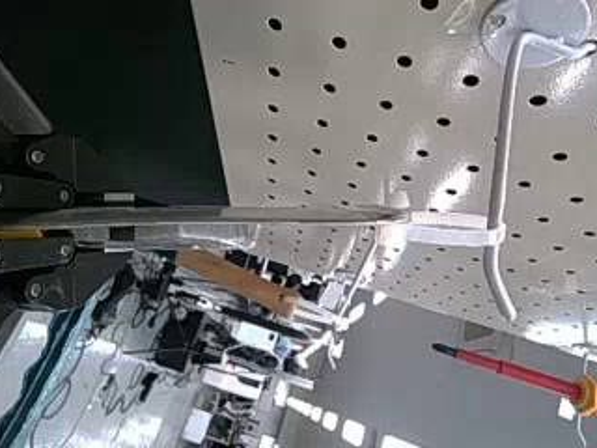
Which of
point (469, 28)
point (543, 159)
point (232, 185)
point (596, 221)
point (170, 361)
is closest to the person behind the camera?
point (469, 28)

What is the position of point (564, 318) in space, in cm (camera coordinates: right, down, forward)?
(25.0, 8.9, 37.9)

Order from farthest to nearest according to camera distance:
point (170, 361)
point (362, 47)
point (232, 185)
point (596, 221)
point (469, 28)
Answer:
point (170, 361), point (232, 185), point (596, 221), point (362, 47), point (469, 28)

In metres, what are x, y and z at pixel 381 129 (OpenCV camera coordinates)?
(0.044, -0.050, 0.216)

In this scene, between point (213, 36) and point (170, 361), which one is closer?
point (213, 36)

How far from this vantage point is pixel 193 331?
11.056ft

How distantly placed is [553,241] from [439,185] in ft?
0.29

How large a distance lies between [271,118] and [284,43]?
0.06m

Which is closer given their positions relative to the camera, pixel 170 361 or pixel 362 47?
pixel 362 47

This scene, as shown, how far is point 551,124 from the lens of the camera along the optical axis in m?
0.18

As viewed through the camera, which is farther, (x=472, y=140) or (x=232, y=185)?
(x=232, y=185)

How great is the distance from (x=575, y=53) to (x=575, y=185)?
89mm

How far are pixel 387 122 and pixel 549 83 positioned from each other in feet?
0.24

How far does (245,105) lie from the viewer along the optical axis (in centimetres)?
23.4

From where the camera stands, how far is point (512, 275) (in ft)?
1.08

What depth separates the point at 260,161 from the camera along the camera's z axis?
0.942 feet

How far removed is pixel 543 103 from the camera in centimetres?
16.9

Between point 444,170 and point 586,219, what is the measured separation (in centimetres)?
8.6

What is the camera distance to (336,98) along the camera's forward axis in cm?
20.5

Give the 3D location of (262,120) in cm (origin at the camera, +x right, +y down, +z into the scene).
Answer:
(-2.2, -6.2, 24.2)

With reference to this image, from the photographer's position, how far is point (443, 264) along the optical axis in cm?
35.3

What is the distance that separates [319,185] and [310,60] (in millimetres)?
116

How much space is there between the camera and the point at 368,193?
280 millimetres
